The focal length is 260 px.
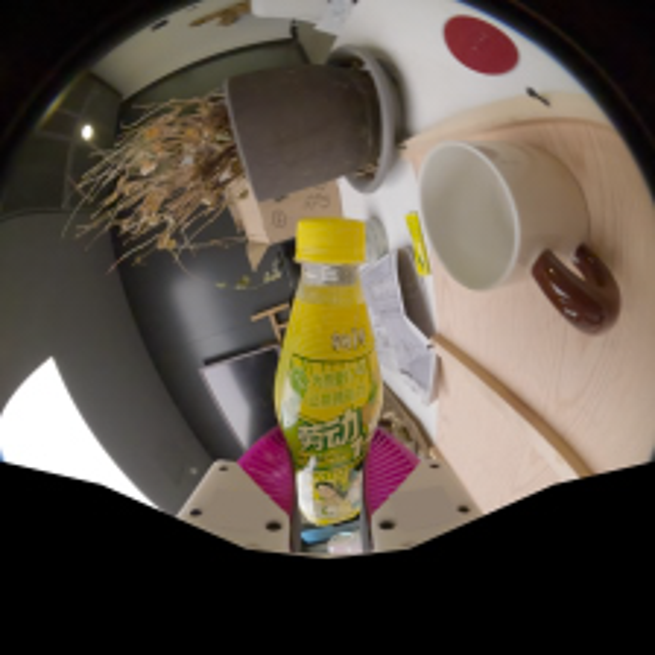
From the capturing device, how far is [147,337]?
2.283m

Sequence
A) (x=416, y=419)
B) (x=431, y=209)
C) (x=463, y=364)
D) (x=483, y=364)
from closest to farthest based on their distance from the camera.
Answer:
(x=431, y=209) < (x=483, y=364) < (x=463, y=364) < (x=416, y=419)

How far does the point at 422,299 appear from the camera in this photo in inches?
15.17

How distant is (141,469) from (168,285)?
5.921ft

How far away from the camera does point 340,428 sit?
0.107 metres

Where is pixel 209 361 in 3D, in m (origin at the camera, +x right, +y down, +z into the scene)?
(-1.252, 0.363, 2.479)

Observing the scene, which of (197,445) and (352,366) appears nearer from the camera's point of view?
(352,366)

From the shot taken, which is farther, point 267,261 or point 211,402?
point 211,402

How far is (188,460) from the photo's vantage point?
7.598 ft

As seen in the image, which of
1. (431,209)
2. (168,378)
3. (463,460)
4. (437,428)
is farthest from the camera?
(168,378)

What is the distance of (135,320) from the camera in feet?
7.223

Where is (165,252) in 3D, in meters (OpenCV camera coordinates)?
(-1.617, -0.732, 2.088)

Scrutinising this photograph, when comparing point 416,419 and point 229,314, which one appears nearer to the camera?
point 416,419

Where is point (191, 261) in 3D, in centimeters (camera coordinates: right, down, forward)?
(-132.1, -62.9, 217.3)

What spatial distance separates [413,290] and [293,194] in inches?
15.58

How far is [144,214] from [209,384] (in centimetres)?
244.2

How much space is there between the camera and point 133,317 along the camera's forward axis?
2.179 meters

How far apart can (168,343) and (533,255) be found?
2901mm

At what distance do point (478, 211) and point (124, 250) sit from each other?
2.990m

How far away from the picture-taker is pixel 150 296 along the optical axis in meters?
2.174

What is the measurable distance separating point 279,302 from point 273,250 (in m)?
0.509

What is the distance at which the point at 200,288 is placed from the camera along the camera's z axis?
7.405 feet

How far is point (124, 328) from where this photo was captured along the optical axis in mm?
1967
